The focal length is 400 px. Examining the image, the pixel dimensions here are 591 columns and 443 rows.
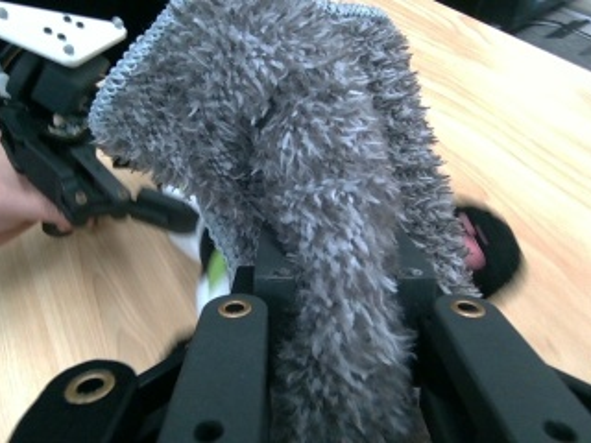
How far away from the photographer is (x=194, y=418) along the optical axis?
4.9 cm

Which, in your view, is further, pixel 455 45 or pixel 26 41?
pixel 455 45

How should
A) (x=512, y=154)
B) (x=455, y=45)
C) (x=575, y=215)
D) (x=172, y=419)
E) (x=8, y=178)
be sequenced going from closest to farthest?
(x=172, y=419)
(x=8, y=178)
(x=575, y=215)
(x=512, y=154)
(x=455, y=45)

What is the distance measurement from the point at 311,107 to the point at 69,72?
206mm

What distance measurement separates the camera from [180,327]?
0.286 metres

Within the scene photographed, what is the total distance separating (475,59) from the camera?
40.9cm

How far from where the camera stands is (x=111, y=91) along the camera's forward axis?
9.6 centimetres

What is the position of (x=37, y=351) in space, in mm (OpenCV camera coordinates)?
(-188, 95, 291)

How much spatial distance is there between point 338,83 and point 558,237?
0.269 m

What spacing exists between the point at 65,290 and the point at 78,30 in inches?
7.70

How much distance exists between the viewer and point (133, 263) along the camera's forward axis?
32.4cm

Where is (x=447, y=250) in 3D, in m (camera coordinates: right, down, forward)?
(0.040, 0.007, 0.105)

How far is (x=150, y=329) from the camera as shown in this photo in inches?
11.35

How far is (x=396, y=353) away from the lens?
0.072m

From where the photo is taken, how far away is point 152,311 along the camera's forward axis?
0.296m

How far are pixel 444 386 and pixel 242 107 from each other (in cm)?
7.0

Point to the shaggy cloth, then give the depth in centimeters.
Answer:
[320,167], 8.4 centimeters
